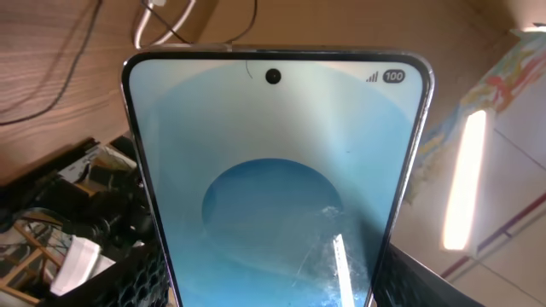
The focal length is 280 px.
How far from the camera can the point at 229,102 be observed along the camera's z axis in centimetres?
6.7

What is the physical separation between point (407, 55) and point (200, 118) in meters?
0.05

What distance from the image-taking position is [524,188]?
2132 mm

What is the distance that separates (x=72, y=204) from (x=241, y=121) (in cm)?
52.1

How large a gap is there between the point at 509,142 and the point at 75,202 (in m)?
2.82

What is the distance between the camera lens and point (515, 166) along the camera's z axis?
216.6cm

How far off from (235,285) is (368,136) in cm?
6.6

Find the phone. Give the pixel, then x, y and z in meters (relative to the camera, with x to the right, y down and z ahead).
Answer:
(273, 170), at (0.000, 0.004, 0.075)

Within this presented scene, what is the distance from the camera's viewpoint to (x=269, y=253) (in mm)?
87

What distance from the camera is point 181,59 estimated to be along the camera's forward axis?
0.06 m

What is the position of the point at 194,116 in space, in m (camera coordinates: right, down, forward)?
(-0.020, -0.009, 0.069)

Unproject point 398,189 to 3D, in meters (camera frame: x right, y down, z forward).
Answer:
(0.034, 0.010, 0.075)

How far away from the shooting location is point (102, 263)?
0.48 metres

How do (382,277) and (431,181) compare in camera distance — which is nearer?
(382,277)

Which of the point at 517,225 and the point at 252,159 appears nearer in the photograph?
the point at 252,159

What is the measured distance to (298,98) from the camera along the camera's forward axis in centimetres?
6.6

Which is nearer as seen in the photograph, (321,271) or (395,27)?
(321,271)

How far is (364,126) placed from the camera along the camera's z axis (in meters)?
0.07
